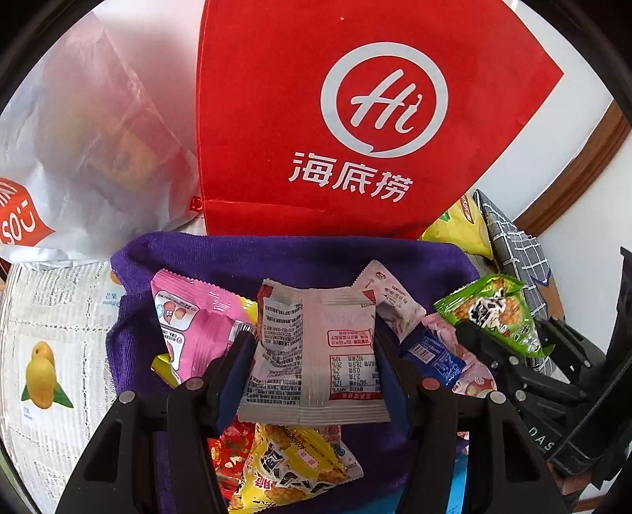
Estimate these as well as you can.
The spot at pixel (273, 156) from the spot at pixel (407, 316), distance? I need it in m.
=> 0.171 m.
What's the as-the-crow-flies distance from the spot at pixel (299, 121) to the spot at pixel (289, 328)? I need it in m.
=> 0.118 m.
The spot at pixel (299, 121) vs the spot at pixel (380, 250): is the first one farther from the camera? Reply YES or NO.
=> NO.
